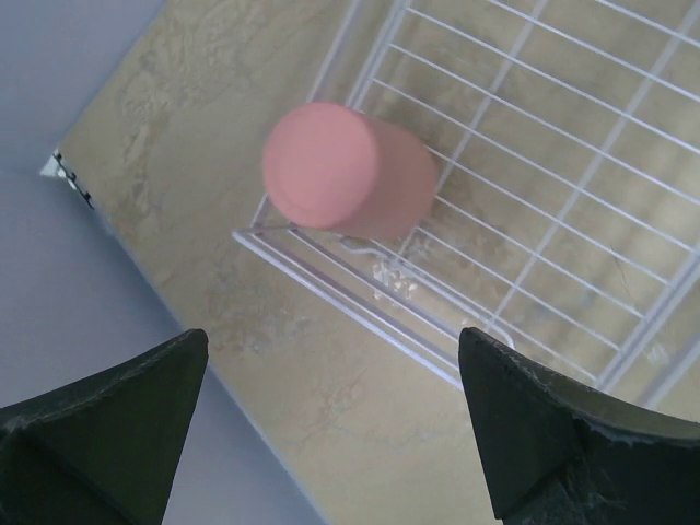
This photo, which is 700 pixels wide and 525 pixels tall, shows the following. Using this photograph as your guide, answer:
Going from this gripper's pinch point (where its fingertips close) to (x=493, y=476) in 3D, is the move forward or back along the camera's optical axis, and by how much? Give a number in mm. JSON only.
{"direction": "back", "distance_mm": 35}

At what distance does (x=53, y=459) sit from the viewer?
0.235 ft

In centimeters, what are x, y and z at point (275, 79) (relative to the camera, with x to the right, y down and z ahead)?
(-7.4, -17.1, 38.8)

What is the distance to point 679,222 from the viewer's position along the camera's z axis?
1.019 ft

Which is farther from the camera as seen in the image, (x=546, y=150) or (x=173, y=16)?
(x=173, y=16)

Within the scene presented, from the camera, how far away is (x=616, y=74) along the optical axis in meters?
0.311

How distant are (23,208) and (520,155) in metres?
0.492

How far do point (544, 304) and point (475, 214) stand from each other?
0.092 metres

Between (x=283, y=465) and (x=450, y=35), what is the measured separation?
433 mm

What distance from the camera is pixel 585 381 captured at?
0.344 m

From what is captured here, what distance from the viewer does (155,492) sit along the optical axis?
109 mm

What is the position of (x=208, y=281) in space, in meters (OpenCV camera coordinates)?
(-0.151, 0.016, 0.436)

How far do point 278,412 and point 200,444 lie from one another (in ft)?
0.263

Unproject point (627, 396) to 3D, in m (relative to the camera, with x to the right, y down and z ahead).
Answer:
(0.217, 0.104, 0.335)

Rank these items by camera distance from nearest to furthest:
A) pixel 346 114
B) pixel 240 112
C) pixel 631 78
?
pixel 346 114
pixel 631 78
pixel 240 112

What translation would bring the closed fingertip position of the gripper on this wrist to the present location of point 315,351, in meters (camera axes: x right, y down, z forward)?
(-0.030, 0.057, 0.262)

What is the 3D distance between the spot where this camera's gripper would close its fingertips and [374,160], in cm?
8.8

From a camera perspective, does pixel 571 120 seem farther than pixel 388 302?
No

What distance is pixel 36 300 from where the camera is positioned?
1.264 ft

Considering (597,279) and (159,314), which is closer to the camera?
(597,279)

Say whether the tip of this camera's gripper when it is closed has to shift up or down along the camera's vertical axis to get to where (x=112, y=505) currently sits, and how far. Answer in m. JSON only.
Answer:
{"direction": "down", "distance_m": 0.026}

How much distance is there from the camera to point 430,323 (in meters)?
0.372

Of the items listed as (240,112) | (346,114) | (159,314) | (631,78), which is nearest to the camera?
(346,114)

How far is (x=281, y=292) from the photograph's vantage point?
1.354 ft

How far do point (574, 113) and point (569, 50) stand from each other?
4.6 cm

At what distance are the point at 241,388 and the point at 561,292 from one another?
0.320 metres

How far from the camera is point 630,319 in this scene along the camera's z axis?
32.8 cm
